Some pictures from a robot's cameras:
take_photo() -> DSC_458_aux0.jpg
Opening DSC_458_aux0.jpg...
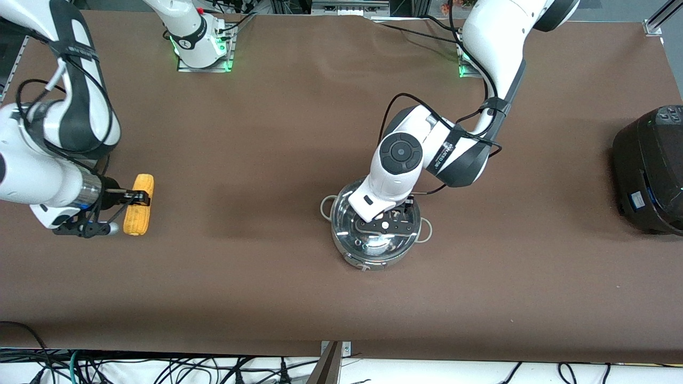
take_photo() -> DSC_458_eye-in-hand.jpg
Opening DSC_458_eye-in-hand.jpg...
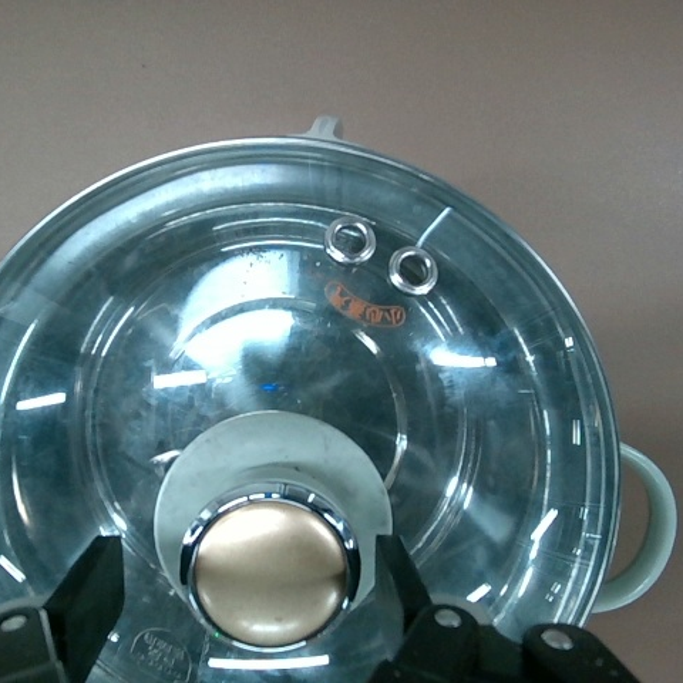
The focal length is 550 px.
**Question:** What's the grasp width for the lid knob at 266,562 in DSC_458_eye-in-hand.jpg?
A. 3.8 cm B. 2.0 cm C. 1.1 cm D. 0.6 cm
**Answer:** A. 3.8 cm

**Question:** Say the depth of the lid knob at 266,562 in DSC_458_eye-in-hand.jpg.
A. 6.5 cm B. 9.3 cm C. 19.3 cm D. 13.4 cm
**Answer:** D. 13.4 cm

